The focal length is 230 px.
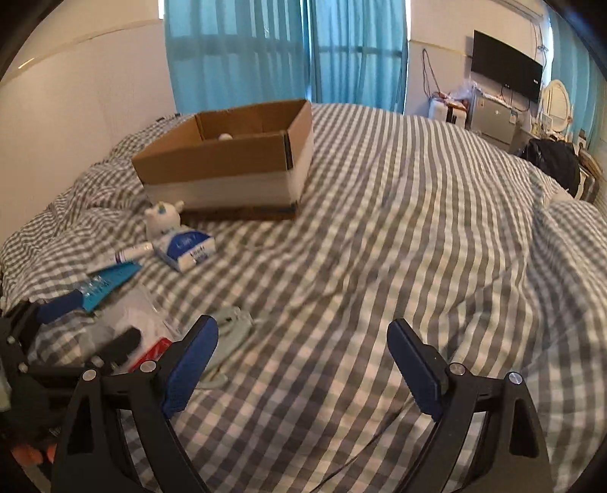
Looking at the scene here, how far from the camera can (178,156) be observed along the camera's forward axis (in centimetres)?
21.4

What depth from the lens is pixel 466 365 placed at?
118mm

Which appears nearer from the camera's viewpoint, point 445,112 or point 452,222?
point 452,222

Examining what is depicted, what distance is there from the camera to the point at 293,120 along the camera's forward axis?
1.096ft

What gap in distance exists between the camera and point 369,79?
165.1 centimetres

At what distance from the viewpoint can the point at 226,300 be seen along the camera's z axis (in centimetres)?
20.0

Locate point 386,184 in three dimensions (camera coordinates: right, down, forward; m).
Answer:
(0.115, -0.097, 0.300)

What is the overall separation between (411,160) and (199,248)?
0.33 m

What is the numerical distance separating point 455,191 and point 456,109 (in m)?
1.55

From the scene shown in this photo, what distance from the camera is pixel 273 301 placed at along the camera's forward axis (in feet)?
0.64

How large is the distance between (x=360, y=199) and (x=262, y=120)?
0.729 ft

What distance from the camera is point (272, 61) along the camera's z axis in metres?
1.20

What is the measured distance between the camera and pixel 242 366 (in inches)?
6.26

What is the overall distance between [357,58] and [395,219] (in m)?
2.21

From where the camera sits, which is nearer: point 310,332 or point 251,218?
point 310,332

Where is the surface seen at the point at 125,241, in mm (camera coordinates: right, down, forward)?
(-257, -21, 268)

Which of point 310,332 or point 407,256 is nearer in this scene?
point 310,332
